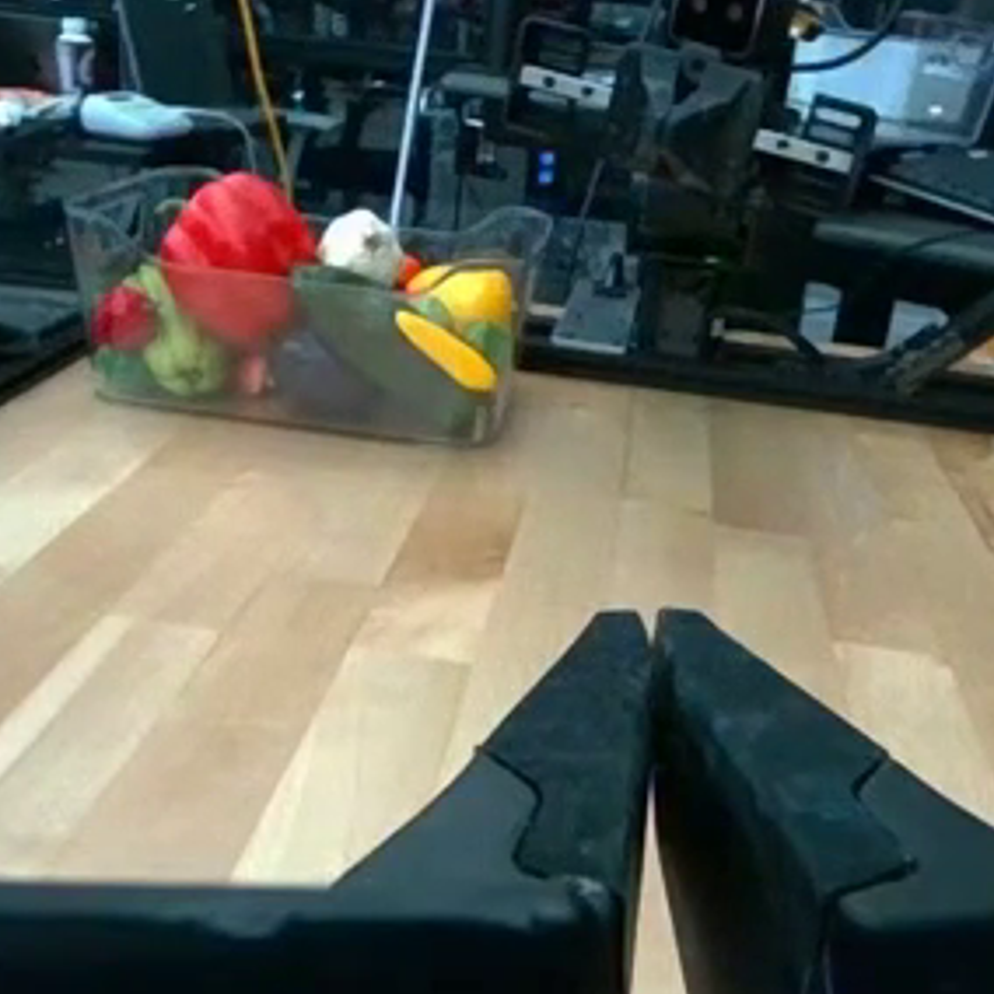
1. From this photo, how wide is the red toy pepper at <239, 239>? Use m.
0.084
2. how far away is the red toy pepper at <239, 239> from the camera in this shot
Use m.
0.609
